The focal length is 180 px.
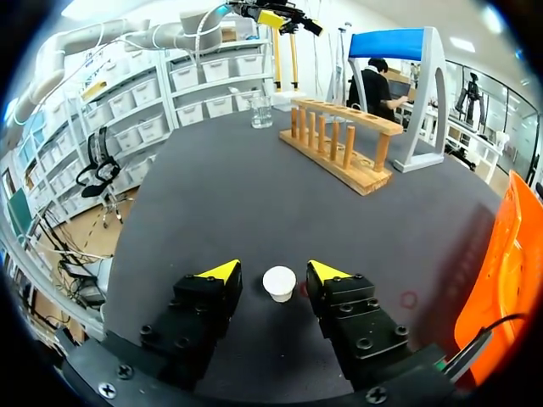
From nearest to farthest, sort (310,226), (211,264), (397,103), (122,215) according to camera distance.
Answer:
(211,264) < (310,226) < (397,103) < (122,215)

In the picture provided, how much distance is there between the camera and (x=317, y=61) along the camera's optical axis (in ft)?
6.782

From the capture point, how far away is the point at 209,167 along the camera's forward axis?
302mm

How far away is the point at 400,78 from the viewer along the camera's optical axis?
2.253 meters

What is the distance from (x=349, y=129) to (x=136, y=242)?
30.3 centimetres

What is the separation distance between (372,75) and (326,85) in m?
1.352

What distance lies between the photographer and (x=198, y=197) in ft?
0.767

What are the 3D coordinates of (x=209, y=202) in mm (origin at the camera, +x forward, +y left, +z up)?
(223, 86, -5)

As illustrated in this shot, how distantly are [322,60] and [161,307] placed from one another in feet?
10.073

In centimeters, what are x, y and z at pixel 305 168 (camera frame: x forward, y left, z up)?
(26.5, -4.6, 4.5)

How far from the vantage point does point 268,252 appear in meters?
0.156

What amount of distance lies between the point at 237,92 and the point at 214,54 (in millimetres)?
744

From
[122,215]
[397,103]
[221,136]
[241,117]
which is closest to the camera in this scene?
[221,136]

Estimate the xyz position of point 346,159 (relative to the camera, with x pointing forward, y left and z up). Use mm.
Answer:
(221, -95, 51)

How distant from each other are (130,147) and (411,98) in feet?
13.860

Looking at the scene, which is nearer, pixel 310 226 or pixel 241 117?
pixel 310 226

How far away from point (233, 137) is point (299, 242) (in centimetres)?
34.7

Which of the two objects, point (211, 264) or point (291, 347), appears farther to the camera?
point (211, 264)

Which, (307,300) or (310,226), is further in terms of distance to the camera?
(310,226)

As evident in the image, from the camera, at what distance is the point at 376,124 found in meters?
0.175

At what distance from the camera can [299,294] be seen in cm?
12.1

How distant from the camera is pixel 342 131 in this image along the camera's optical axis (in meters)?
0.392

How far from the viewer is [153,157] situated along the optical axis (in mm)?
1656
